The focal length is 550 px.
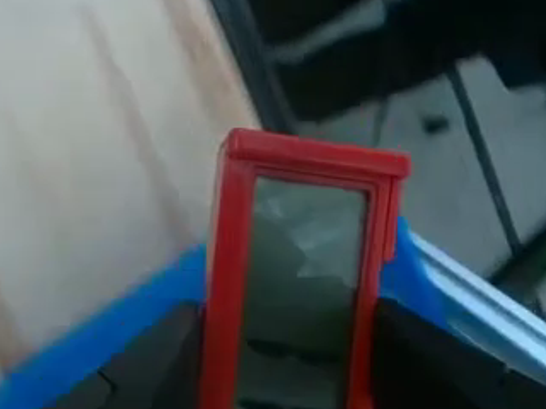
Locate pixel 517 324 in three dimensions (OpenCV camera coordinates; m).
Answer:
(0.092, 0.046, 0.212)

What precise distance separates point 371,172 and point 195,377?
4.7 cm

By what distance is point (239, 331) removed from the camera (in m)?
0.10

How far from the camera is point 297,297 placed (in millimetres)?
99

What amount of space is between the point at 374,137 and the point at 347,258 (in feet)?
4.71

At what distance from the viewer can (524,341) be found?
20.7cm

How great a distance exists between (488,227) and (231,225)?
1795mm

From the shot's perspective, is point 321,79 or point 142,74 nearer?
point 142,74

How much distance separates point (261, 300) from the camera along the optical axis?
9.8 cm

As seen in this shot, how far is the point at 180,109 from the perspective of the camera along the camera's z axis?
9.40 inches

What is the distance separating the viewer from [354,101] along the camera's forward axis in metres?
1.13

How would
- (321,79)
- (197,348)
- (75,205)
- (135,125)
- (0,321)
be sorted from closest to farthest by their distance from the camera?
(197,348) → (0,321) → (75,205) → (135,125) → (321,79)

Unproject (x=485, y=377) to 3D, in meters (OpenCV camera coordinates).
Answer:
(0.028, 0.023, 0.073)

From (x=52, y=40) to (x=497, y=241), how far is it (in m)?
1.76

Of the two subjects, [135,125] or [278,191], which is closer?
[278,191]

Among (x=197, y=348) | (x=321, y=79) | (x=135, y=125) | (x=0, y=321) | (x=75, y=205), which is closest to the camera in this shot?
(x=197, y=348)

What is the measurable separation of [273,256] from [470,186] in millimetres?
1734

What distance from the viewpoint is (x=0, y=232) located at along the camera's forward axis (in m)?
0.19

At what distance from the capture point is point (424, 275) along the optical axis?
0.22 metres

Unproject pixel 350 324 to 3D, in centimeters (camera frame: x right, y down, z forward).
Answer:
(1.4, 2.2, 10.0)

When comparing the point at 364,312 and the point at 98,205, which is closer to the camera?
the point at 364,312

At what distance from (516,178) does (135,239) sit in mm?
1779

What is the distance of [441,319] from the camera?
22.0 centimetres
